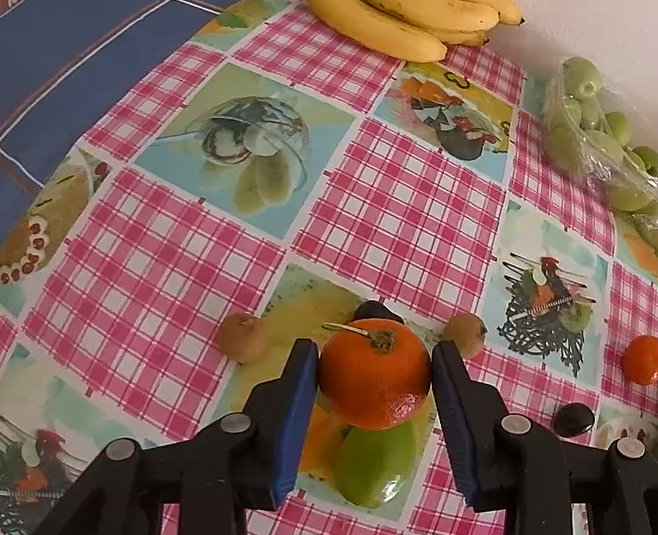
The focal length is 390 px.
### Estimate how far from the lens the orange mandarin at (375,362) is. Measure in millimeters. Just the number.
104

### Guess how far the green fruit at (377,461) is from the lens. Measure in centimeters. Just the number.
16.4

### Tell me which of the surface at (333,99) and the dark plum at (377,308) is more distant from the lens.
surface at (333,99)

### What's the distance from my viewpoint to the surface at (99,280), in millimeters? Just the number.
197

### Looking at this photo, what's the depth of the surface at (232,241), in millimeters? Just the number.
222

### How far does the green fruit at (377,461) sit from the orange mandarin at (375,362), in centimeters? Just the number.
8.8

